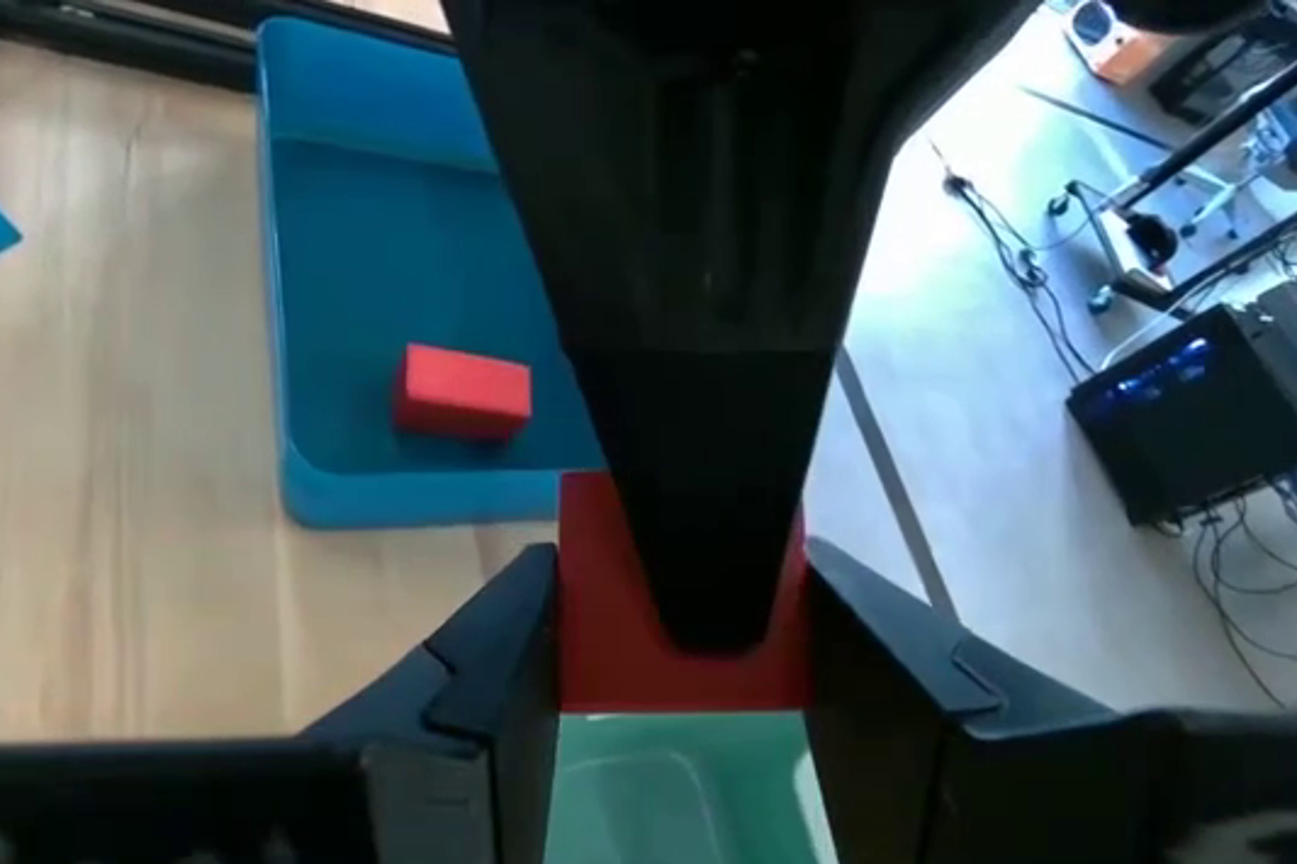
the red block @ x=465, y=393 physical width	0.041 m
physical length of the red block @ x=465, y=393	0.060 m
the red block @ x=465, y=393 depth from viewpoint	0.369 m
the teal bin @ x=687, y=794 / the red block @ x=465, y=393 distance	0.208 m
